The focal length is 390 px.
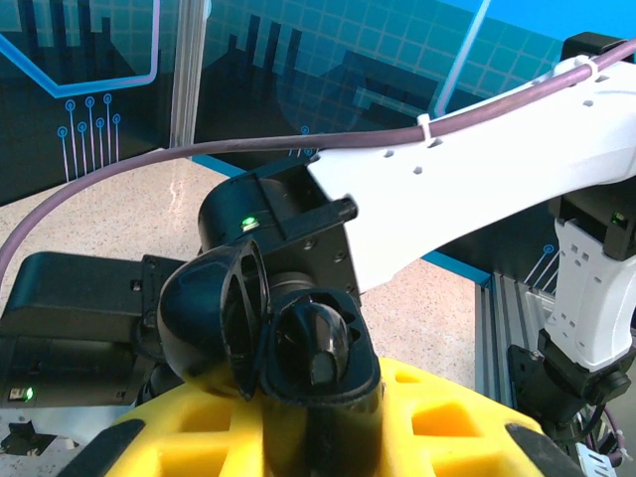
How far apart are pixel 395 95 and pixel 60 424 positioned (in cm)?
66.5

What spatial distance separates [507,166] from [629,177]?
0.093 meters

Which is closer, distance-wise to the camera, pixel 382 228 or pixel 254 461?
pixel 254 461

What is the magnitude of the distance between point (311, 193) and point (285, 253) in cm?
4.1

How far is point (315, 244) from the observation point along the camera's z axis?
15.9 cm

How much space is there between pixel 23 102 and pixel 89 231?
0.195 meters

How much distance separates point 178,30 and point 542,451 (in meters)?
0.873

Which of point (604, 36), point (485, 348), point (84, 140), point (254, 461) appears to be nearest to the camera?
point (254, 461)

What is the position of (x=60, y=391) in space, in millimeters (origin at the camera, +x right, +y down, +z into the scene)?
(-110, 65, 163)

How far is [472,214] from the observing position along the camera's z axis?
19.2cm

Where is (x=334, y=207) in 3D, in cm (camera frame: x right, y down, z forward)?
(0.7, -1.3, 16.3)

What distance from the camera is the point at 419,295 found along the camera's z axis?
25.30 inches

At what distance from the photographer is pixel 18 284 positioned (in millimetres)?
154

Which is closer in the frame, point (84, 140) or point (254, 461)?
point (254, 461)

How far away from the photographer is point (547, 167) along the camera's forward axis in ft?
0.625

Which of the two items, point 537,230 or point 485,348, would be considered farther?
point 537,230

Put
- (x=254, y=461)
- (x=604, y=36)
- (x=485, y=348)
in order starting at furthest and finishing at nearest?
(x=485, y=348), (x=604, y=36), (x=254, y=461)

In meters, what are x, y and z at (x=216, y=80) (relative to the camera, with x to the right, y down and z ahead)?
(-0.212, -0.327, 0.803)

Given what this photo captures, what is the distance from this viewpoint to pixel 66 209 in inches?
23.07

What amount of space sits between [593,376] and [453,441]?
18.19 inches

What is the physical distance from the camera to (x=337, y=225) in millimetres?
157

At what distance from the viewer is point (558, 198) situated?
296 mm

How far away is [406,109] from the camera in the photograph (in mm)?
702
